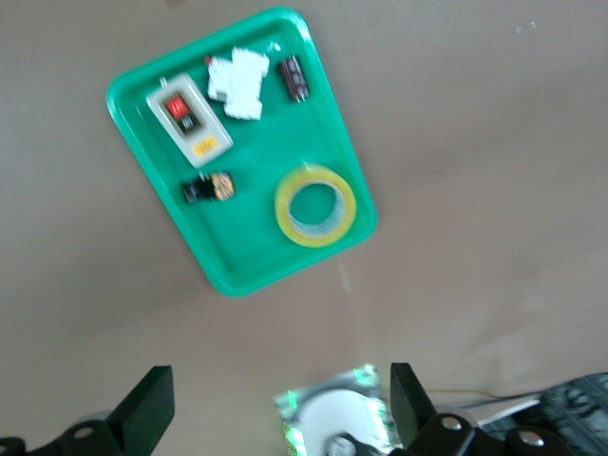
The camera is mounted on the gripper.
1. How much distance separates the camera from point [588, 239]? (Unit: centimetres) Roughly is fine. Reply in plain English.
The camera is separated from point [588, 239] by 66 cm.
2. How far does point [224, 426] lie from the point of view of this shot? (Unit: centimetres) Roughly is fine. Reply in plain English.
The range from the camera to point [224, 426] is 66 cm.
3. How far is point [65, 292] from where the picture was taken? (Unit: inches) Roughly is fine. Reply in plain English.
The estimated depth of point [65, 292] from the camera is 21 in.
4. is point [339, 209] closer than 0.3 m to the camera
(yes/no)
no
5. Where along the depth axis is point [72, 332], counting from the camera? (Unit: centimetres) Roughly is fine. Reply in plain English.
In this image, the depth of point [72, 332] is roughly 55 cm.
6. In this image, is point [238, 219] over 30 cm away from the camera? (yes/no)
yes
